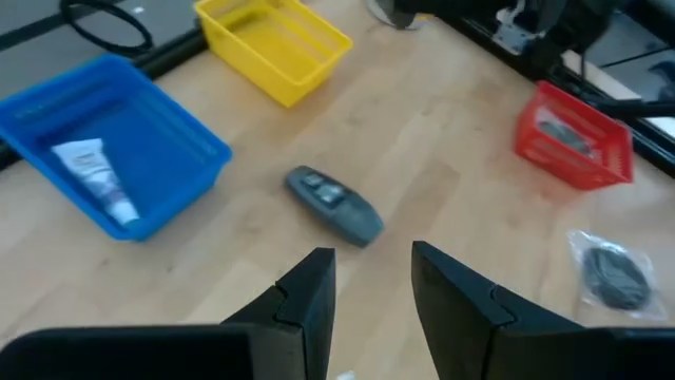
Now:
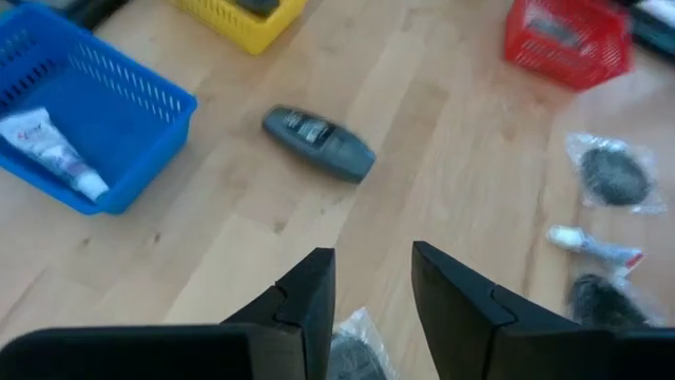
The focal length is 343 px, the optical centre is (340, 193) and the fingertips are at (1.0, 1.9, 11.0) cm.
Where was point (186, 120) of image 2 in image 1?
[218, 167]
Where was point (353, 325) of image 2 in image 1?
out of view
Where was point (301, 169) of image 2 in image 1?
[312, 226]
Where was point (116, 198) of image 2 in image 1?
[142, 227]
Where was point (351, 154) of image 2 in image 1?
[361, 220]
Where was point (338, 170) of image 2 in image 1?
[346, 233]
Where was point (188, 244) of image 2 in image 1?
[197, 279]
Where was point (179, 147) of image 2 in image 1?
[207, 189]
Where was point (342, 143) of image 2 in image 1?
[354, 208]
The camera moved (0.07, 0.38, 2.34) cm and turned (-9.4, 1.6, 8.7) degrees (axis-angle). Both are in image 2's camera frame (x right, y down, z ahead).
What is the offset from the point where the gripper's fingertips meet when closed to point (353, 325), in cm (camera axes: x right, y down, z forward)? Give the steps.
In image 1: out of view, so can't triangulate
Depth ≈ 29.0 cm
Right of the camera = (x - centre x) * depth / focal length = (353 - 340) * 29.0 / 343 = 1.1 cm
Down from the camera = (y - centre y) * depth / focal length = (325 - 193) * 29.0 / 343 = 11.2 cm
From the fingertips = (right, down, depth) - fingertips = (1.1, 11.2, 29.0) - (1.0, 1.9, 11.0) = (0.1, 9.3, 18.0) cm
Between the fingers? no
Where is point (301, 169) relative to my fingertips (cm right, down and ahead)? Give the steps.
In image 1: (312, 226)
Lens distortion: small
Without the rotation = (312, 226) rotated by (9.4, -1.6, -8.7) degrees = (304, 174)
Shift in y = 174 - 169 = 5 px, too small to triangulate
Depth ≈ 33.0 cm
Right of the camera = (x - centre x) * depth / focal length = (301 - 340) * 33.0 / 343 = -3.8 cm
Down from the camera = (y - centre y) * depth / focal length = (169 - 193) * 33.0 / 343 = -2.3 cm
From the fingertips = (right, down, depth) - fingertips = (-3.8, -2.3, 33.0) - (1.0, 1.9, 11.0) = (-4.8, -4.2, 22.0) cm
Between the fingers? no
